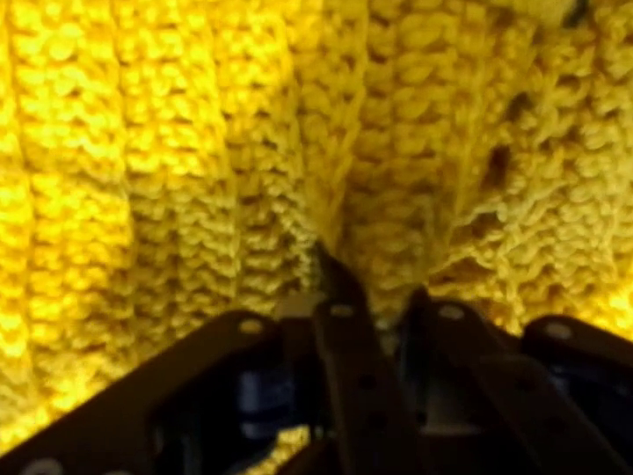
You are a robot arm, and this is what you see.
Input: So how far away from us is pixel (317,466) in this picture?
A) 9.1 cm
B) 4.2 cm
Output: A
Input: Please tell me the depth of pixel (553,256) as seen from the camera.
A) 71.0 cm
B) 33.9 cm
C) 16.2 cm
Output: C
Input: What's the z-distance of pixel (297,4) from the camera?
A) 7.4 cm
B) 24.9 cm
C) 45.7 cm
D) 13.5 cm
Output: D
Input: Please tell me the depth of pixel (391,465) as seen from the camera.
A) 8.1 cm
B) 4.4 cm
Output: A
Input: dist pixel (391,465) to pixel (553,256)?
A) 15.2 cm
B) 23.8 cm
C) 9.7 cm
D) 37.2 cm
Output: C
Input: i need the depth for pixel (439,244)
A) 9.6 cm
B) 14.6 cm
Output: B
Input: What's the depth of pixel (245,159) in this frame?
A) 14.3 cm
B) 24.3 cm
Output: A
